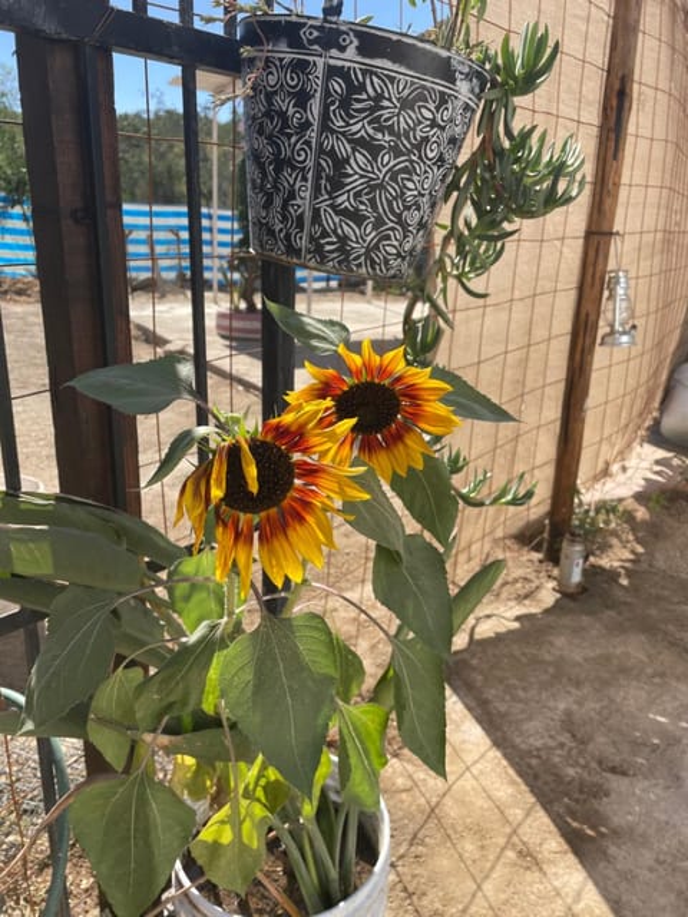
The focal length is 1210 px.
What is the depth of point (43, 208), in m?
1.237
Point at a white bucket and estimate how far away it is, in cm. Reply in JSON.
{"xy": [344, 909], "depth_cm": 125.4}
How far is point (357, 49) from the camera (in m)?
1.117
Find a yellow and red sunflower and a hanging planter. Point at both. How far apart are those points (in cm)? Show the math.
Yellow and red sunflower: pixel (273, 495), depth ≈ 99.6 cm
Hanging planter: pixel (349, 142), depth ≈ 115.6 cm
Offset in the image plane ≈ 33.7 cm
Depth offset = 115.6 − 99.6 = 16.0 cm
Straight-line distance = √(offset in the image plane² + depth offset²) = √(33.7² + 16.0²) = 37.3 cm
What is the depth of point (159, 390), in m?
1.056
